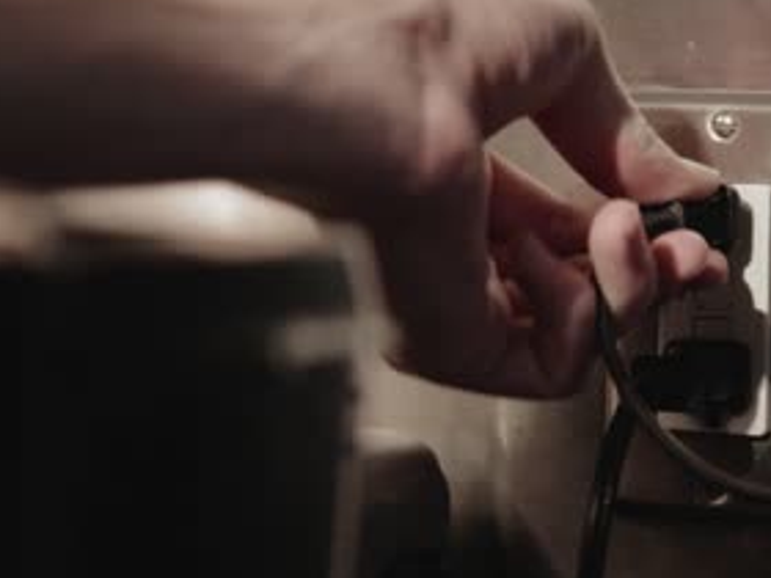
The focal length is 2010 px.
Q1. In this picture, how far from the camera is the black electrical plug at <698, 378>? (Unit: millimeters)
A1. 524 mm

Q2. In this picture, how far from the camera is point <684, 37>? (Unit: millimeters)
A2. 565 mm

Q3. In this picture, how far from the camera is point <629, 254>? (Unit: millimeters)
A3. 472 mm

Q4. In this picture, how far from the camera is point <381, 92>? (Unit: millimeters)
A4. 416 mm

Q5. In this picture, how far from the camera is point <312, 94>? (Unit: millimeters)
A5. 408 mm

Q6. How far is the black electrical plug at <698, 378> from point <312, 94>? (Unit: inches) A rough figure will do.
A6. 6 in

